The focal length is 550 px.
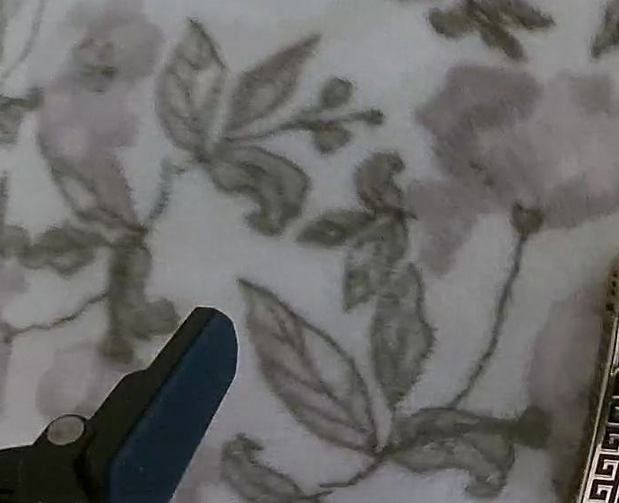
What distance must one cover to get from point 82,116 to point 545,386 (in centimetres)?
17.4

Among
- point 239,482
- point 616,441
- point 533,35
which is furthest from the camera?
point 239,482

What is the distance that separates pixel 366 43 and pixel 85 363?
14.0 cm

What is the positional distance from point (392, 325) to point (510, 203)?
0.151ft

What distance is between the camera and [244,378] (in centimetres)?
16.0

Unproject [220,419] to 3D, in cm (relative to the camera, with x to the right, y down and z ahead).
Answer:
(-2.9, 5.1, 16.2)

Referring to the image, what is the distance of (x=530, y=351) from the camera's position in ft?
0.449

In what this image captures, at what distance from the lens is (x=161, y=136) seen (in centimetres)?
17.3

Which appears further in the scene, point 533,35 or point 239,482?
point 239,482

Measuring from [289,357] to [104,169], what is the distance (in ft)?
0.291

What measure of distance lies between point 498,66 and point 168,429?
125mm

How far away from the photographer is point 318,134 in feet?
0.515

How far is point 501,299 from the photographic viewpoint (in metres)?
0.140

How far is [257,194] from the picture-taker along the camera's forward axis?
0.531ft

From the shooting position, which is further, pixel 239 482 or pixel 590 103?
pixel 239 482

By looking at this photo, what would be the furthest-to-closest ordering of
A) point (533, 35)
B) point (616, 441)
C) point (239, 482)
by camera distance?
point (239, 482) → point (533, 35) → point (616, 441)

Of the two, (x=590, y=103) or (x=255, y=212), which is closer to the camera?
(x=590, y=103)

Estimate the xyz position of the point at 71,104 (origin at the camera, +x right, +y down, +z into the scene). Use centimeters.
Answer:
(-9.2, -4.9, 18.8)

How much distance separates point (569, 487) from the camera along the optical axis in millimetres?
131

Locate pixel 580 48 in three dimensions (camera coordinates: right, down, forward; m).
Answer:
(0.076, -0.057, 0.135)

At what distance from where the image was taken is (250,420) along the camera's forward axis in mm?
159

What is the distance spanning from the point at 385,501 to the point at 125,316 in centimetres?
9.6

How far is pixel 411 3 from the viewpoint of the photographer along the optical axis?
0.151 m
